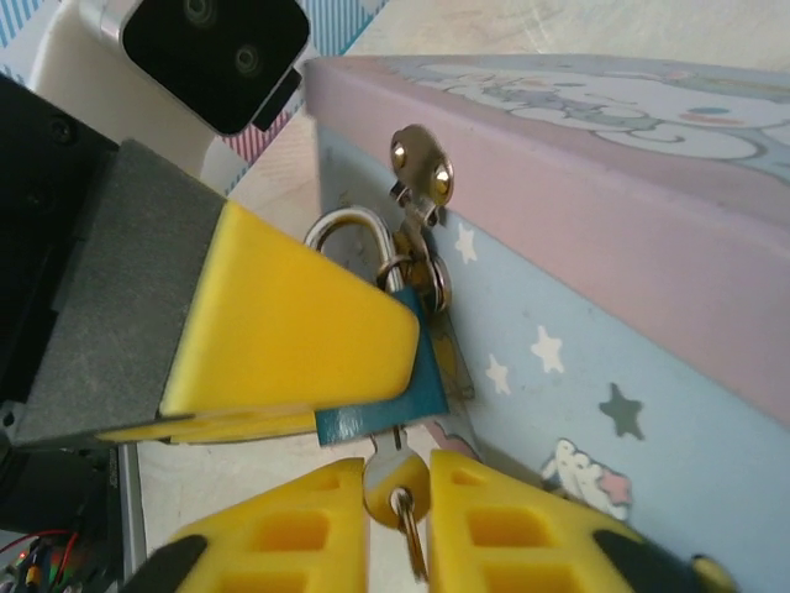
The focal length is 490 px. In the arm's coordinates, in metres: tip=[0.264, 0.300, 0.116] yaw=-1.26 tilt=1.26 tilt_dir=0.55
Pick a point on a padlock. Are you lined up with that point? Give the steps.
Padlock: pixel (424, 398)
Spot straight below the gripper: (397, 481)
Error right in the image ~ 0.013 m
Error up in the image ~ 0.008 m
Image right, in the arm's axes = (cos(yaw), sin(yaw)) = (cos(-1.26), sin(-1.26)) = (0.306, -0.952)
Image up, in the arm's axes = (-sin(yaw), cos(yaw)) = (0.952, 0.306)
Move = error right * image right + error up * image up = 0.013 * (0.306, -0.952) + 0.008 * (0.952, 0.306) = (0.012, -0.010) m
New position = tip + move = (0.264, 0.300) + (0.012, -0.010) = (0.276, 0.290) m
Length of the move = sqrt(0.012**2 + (-0.010)**2) = 0.016 m
Lined up (within 0.02 m)? 0.016 < 0.02, so yes
